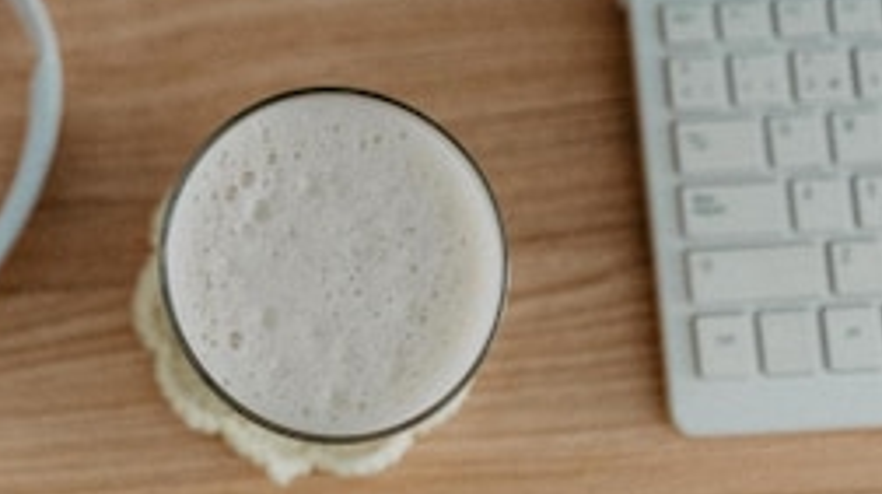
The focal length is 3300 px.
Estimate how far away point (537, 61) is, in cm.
92.3
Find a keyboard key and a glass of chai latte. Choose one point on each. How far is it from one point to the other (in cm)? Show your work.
Keyboard key: pixel (754, 275), depth ≈ 89.4 cm
Glass of chai latte: pixel (323, 282), depth ≈ 86.7 cm
Offset across the image ≈ 11.8 cm
Depth offset = 89.4 - 86.7 = 2.7 cm
Straight-line distance = sqrt(offset across the image^2 + depth offset^2) = sqrt(11.8^2 + 2.7^2) = 12.1 cm
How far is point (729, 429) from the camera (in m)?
0.89
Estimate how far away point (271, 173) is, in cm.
87.3
